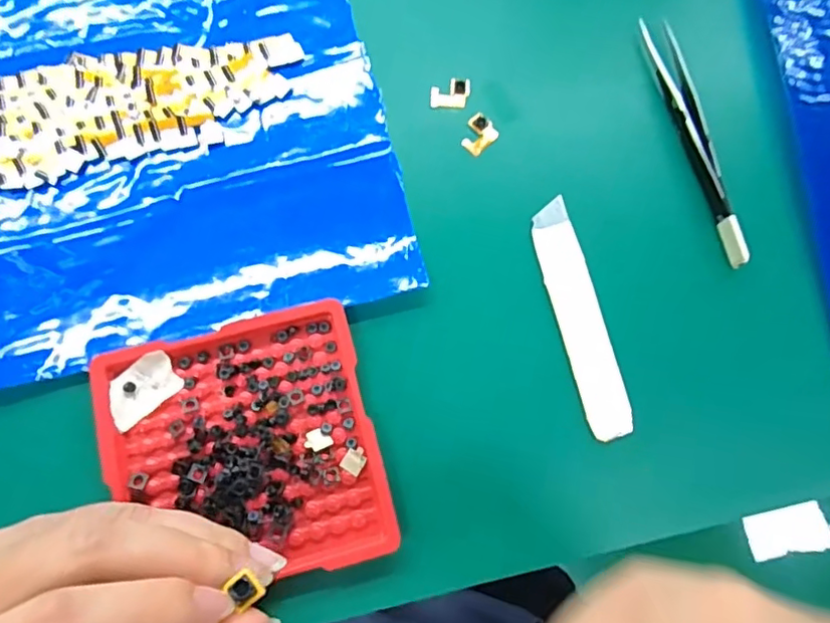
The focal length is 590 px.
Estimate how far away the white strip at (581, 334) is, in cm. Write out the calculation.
Edges: (544, 205), (616, 439)
Physical size across the line of sight ≈ 10.4 cm
Apparent size = √((616 - 544)² + (439 - 205)²) = 245 px
Distance = focal length × physical size / apparent size = 590 × 10.4 / 245 = 25.0 cm
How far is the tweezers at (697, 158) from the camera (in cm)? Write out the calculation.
Edges: (642, 18), (737, 268)
Physical size across the line of sight ≈ 12.3 cm
Apparent size = √((737 - 642)² + (268 - 18)²) = 267 px
Distance = focal length × physical size / apparent size = 590 × 12.3 / 267 = 27.2 cm
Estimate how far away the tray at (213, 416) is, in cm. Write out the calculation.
Edges: (108, 488), (373, 423)
Physical size across the line of sight ≈ 10.6 cm
Apparent size = √((373 - 108)² + (488 - 423)²) = 273 px
Distance = focal length × physical size / apparent size = 590 × 10.6 / 273 = 22.9 cm
